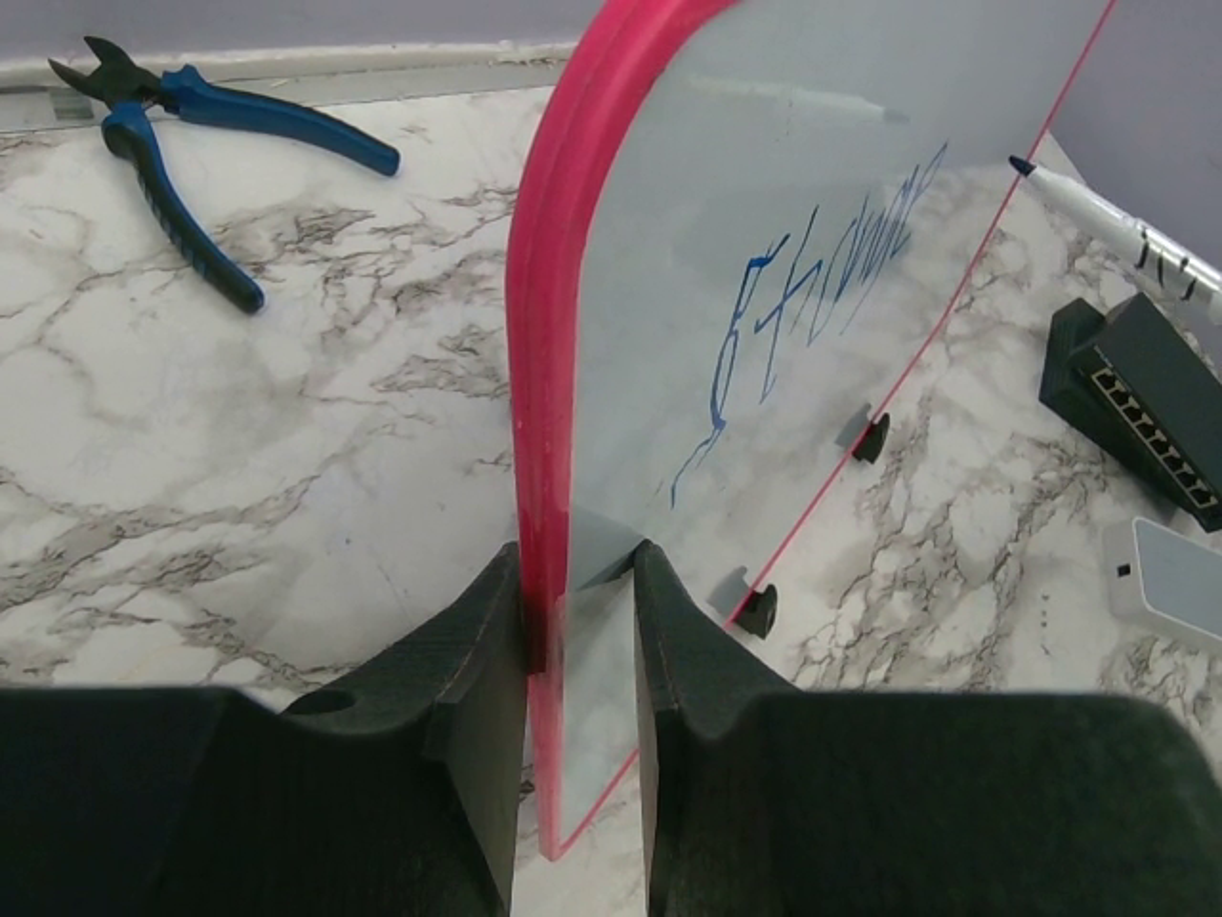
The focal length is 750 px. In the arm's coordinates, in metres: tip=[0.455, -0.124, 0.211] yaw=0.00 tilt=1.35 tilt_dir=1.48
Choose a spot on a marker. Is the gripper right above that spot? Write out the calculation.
Marker: pixel (1152, 253)
Going straight down, the gripper lands at: (583, 562)
Error right in the picture ≈ 0.139 m
Error up in the picture ≈ 0.086 m
Picture right, in the arm's axes = (cos(yaw), sin(yaw)) = (cos(0.00), sin(0.00)) = (1.000, 0.000)
Picture up, in the arm's axes = (-sin(yaw), cos(yaw)) = (0.000, 1.000)
Move = error right × picture right + error up × picture up = 0.139 × (1.000, 0.000) + 0.086 × (0.000, 1.000) = (0.139, 0.086) m
Target = tip + move = (0.455, -0.124) + (0.139, 0.086) = (0.594, -0.038) m
Distance to move = √(0.139² + 0.086²) = 0.163 m
Lined up (within 0.02 m)? 0.163 ≥ 0.02, so no
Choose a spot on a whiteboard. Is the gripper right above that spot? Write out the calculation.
Whiteboard: pixel (799, 191)
Going straight down, the gripper lands at: (583, 562)
Error right in the picture ≈ 0.013 m
Error up in the picture ≈ 0.043 m
Picture right, in the arm's axes = (cos(yaw), sin(yaw)) = (cos(0.00), sin(0.00)) = (1.000, 0.000)
Picture up, in the arm's axes = (-sin(yaw), cos(yaw)) = (0.000, 1.000)
Move = error right × picture right + error up × picture up = 0.013 × (1.000, 0.000) + 0.043 × (0.000, 1.000) = (0.013, 0.043) m
Target = tip + move = (0.455, -0.124) + (0.013, 0.043) = (0.468, -0.081) m
Distance to move = √(0.013² + 0.043²) = 0.045 m
Lined up (within 0.02 m)? 0.045 ≥ 0.02, so no
